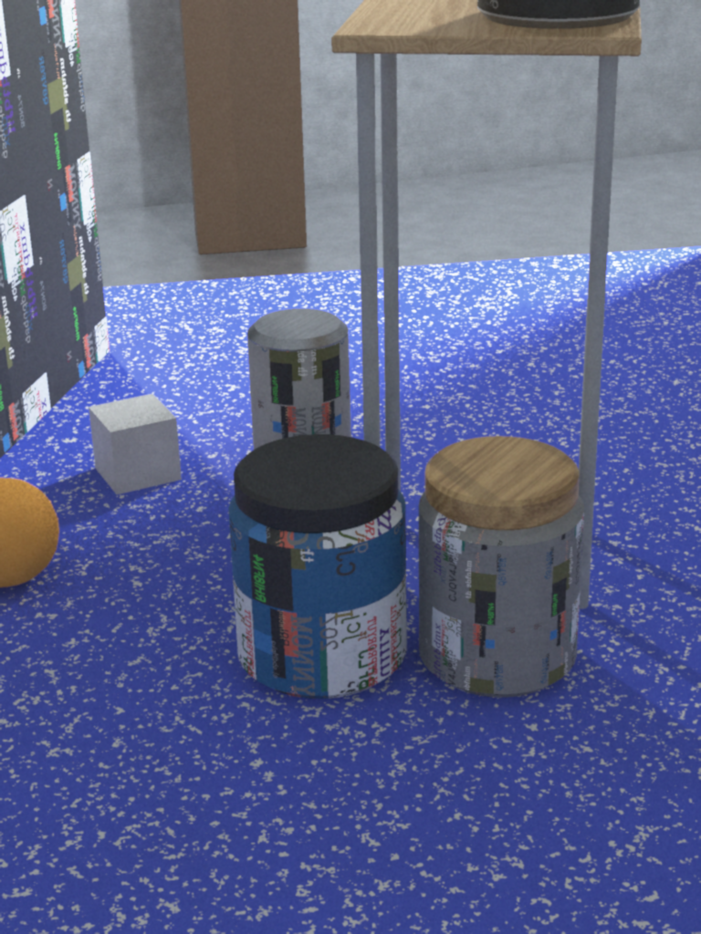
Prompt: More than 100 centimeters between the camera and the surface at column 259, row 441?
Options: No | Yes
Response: No

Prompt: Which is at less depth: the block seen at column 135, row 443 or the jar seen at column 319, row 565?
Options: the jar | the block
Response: the jar

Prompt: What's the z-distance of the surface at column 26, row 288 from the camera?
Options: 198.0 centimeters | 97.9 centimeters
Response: 97.9 centimeters

